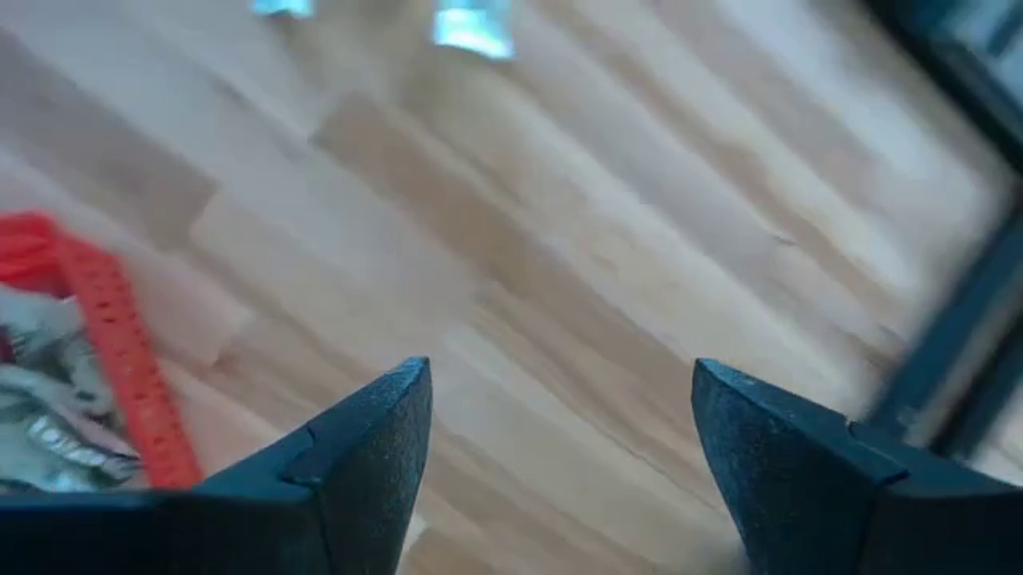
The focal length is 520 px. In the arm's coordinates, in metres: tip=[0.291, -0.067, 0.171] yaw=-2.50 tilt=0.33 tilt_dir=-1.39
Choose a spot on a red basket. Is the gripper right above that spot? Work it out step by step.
Red basket: at (75, 269)
Spot straight below the gripper: (486, 302)
Error right in the picture ≈ -0.168 m
Error up in the picture ≈ 0.021 m
Picture right, in the arm's axes = (cos(yaw), sin(yaw)) = (cos(-2.50), sin(-2.50)) = (-0.801, -0.598)
Picture up, in the arm's axes = (-sin(yaw), cos(yaw)) = (0.598, -0.801)
Move = error right × picture right + error up × picture up = -0.168 × (-0.801, -0.598) + 0.021 × (0.598, -0.801) = (0.147, 0.084) m
Target = tip + move = (0.291, -0.067) + (0.147, 0.084) = (0.438, 0.017) m
Length of the move = √(0.147² + 0.084²) = 0.169 m
Lined up (within 0.02 m)? 0.169 ≥ 0.02, so no
